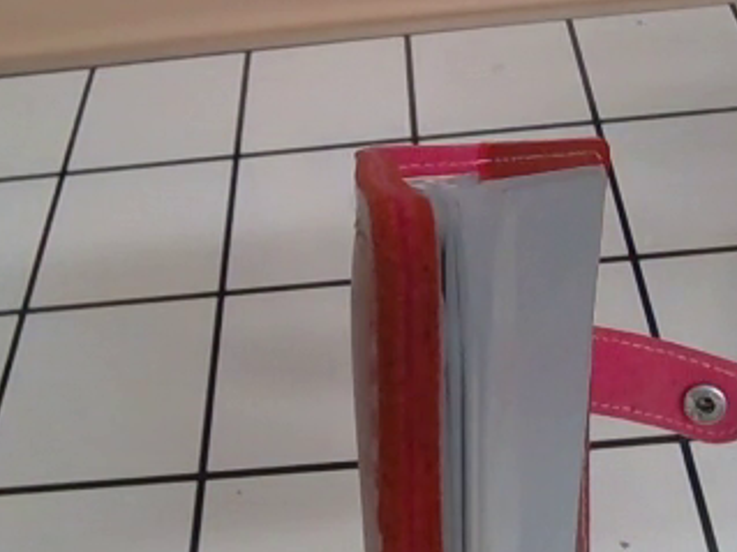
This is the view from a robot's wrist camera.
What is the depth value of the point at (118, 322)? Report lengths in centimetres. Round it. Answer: The point at (118, 322) lies at roughly 44 centimetres from the camera.
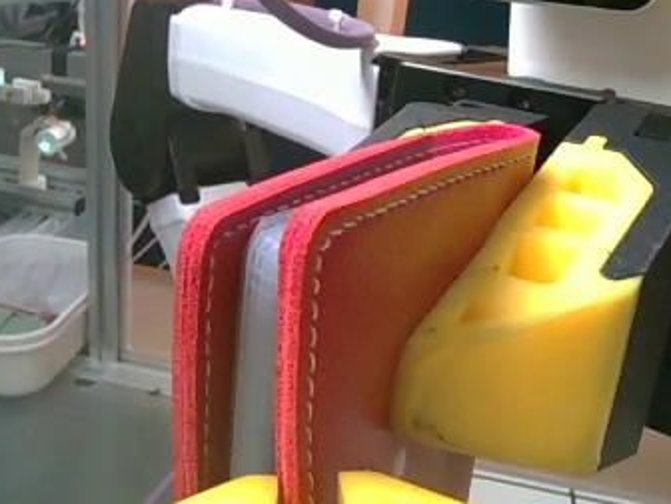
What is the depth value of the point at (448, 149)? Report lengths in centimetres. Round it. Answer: The point at (448, 149) lies at roughly 13 centimetres from the camera.
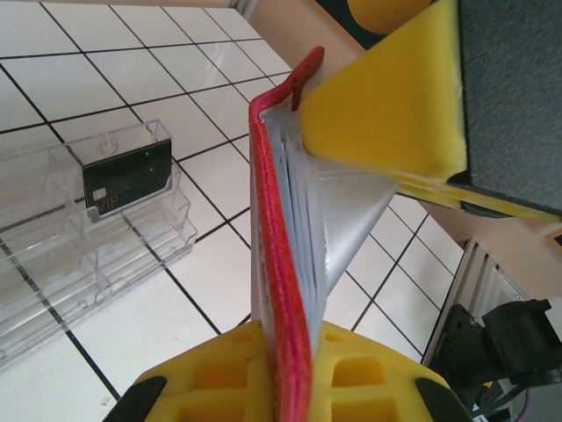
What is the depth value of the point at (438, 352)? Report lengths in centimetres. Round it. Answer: The point at (438, 352) lies at roughly 47 centimetres from the camera.
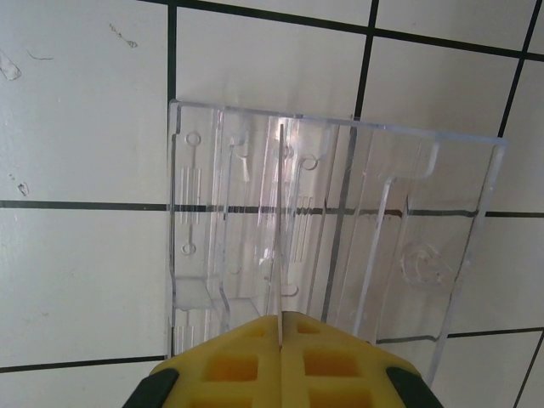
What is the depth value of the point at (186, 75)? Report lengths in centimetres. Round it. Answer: The point at (186, 75) lies at roughly 16 centimetres from the camera.
